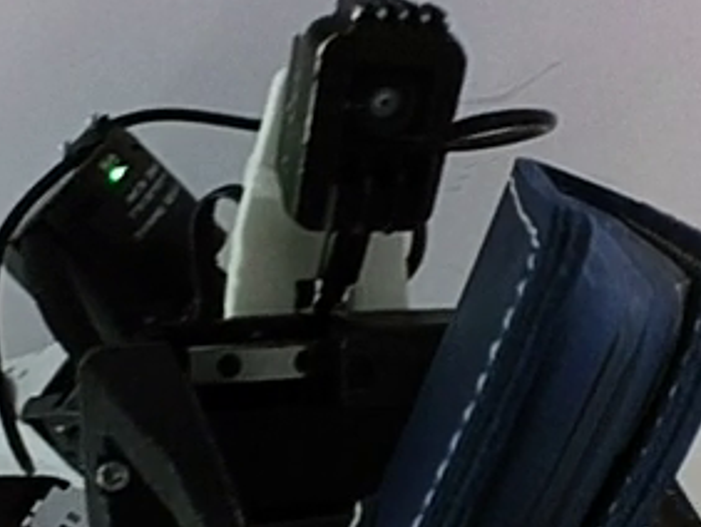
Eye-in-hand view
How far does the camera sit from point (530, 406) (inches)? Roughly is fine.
3 inches

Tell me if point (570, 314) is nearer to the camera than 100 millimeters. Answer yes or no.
yes

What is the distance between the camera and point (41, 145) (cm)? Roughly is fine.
66 centimeters

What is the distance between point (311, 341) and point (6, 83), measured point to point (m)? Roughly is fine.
0.54 meters

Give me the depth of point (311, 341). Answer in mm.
216 millimeters

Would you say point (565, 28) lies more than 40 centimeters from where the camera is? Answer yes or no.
yes

